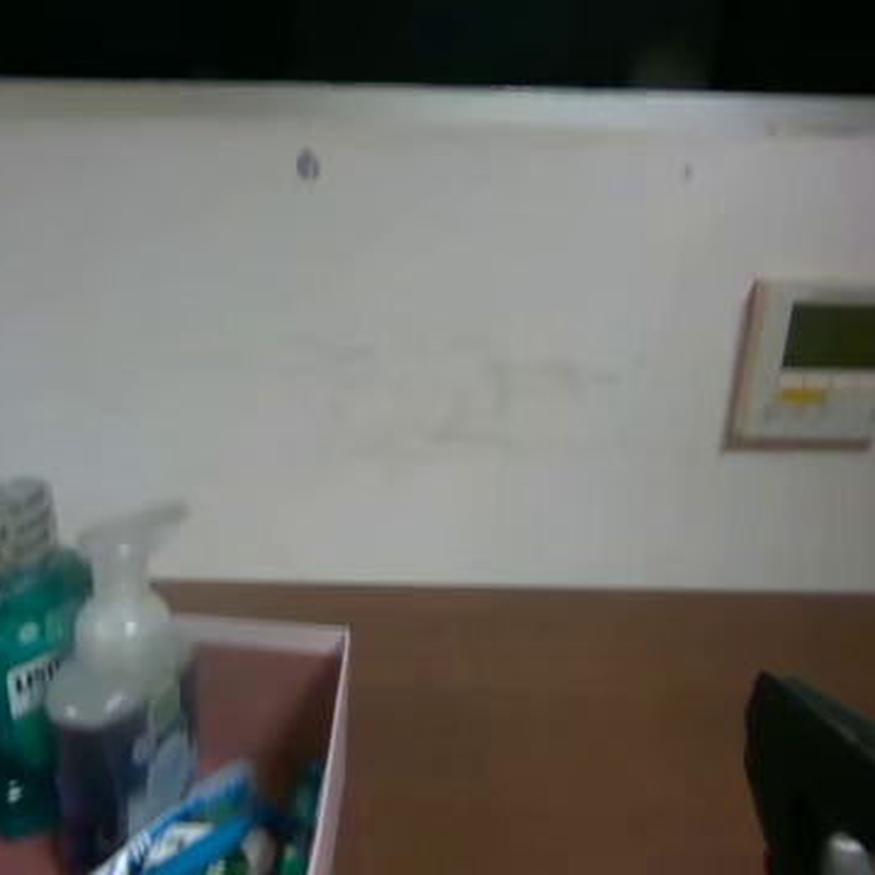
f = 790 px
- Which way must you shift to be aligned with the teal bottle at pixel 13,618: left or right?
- Pretty sure it's left.
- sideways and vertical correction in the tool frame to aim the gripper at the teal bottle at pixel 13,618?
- Go 14.8 centimetres to the left and 15.8 centimetres down.
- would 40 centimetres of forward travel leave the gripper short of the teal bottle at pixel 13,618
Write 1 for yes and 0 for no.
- 0
